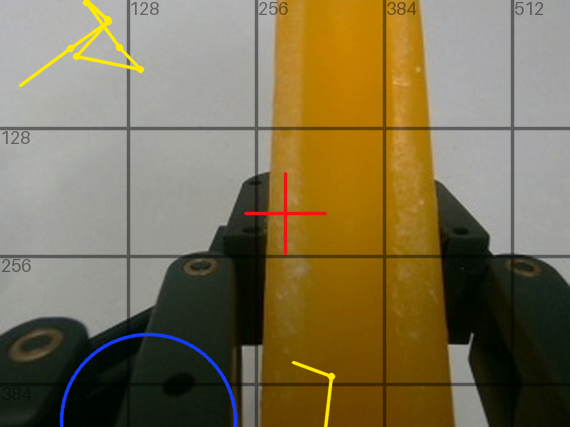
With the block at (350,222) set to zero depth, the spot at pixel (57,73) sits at 13.6 cm.
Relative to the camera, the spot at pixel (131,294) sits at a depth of 18.1 cm.
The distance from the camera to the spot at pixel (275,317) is 7.1 cm.
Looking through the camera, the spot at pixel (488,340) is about 7.4 cm away.
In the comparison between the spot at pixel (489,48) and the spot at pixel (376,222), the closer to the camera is the spot at pixel (376,222).
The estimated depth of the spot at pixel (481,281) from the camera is 7.9 cm.
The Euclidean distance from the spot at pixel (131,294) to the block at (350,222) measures 13.8 cm.
